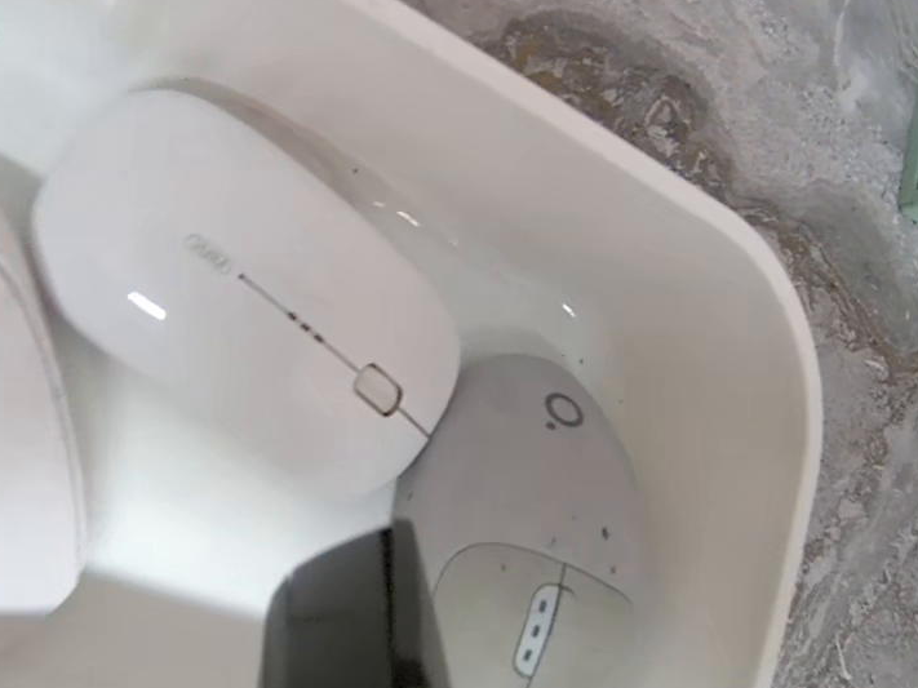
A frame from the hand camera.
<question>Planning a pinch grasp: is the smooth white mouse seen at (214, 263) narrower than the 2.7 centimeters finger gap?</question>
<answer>no</answer>
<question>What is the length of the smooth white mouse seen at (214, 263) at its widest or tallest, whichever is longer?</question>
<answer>10.9 centimeters</answer>
